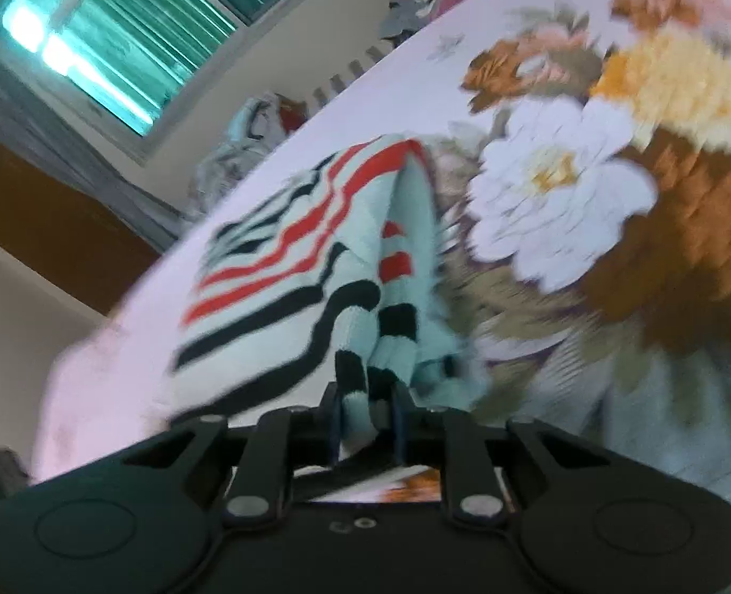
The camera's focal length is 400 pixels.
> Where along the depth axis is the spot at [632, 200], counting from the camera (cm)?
16.3 centimeters
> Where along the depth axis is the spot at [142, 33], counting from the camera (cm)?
184.1 centimeters
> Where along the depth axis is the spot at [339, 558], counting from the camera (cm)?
4.6 centimeters
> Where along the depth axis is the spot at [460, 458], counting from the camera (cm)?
7.2 centimeters
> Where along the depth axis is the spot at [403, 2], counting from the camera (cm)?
90.3 centimeters
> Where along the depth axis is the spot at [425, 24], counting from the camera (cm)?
77.4 centimeters
